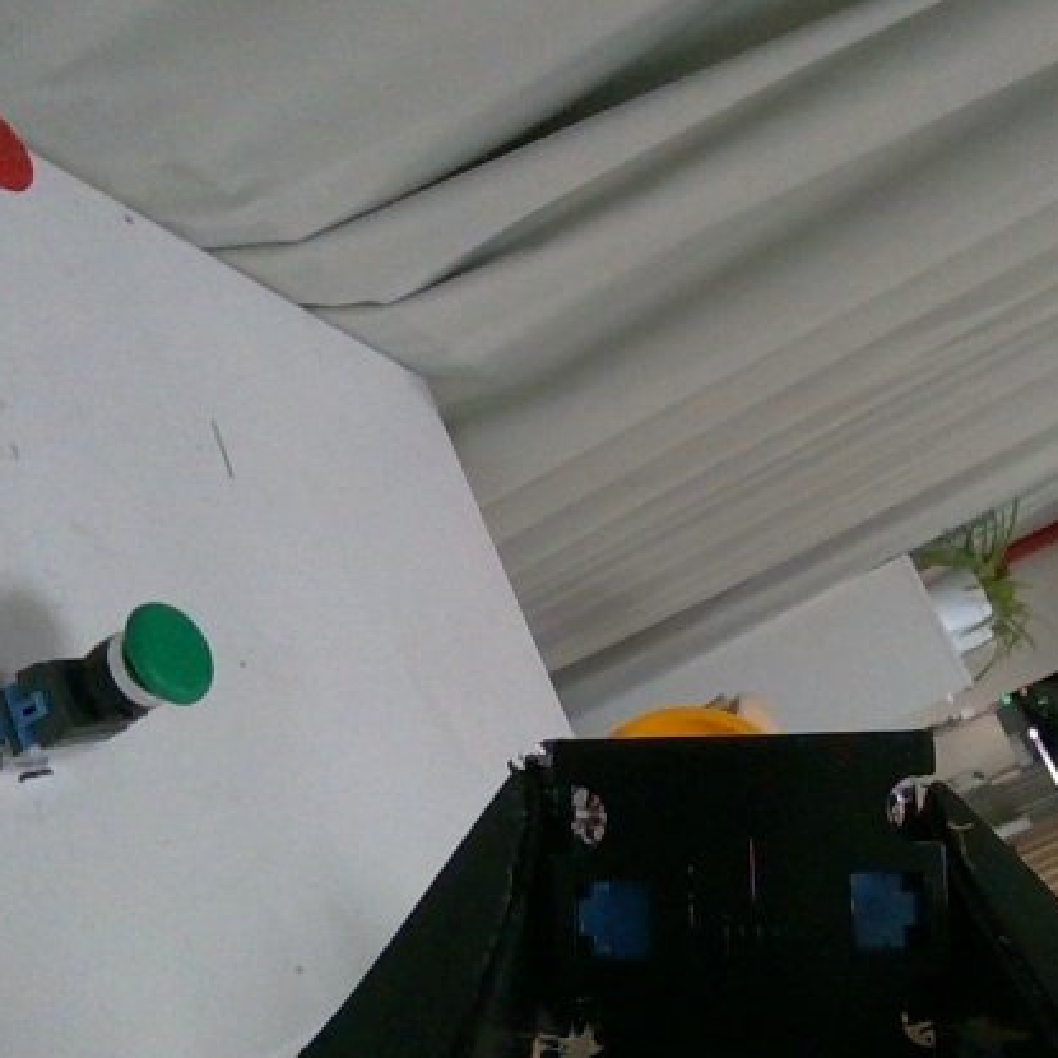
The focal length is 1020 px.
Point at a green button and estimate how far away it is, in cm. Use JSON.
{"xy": [169, 651], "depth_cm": 35.0}
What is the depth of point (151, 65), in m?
0.500
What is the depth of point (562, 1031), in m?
0.080
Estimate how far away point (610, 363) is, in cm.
95.8
